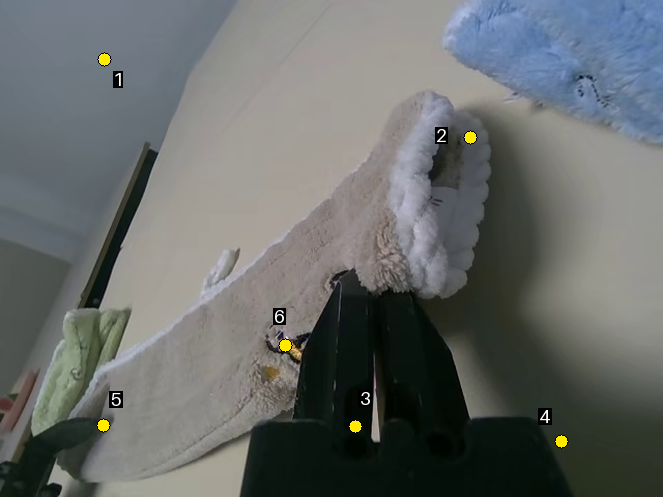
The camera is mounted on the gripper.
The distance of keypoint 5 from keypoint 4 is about 380 mm.
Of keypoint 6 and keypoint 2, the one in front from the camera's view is keypoint 2.
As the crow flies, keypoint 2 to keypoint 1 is 1312 mm.
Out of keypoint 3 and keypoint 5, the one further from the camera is keypoint 5.
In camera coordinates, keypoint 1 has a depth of 1136 mm.
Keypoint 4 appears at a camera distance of 94 mm.
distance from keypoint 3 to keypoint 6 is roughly 96 mm
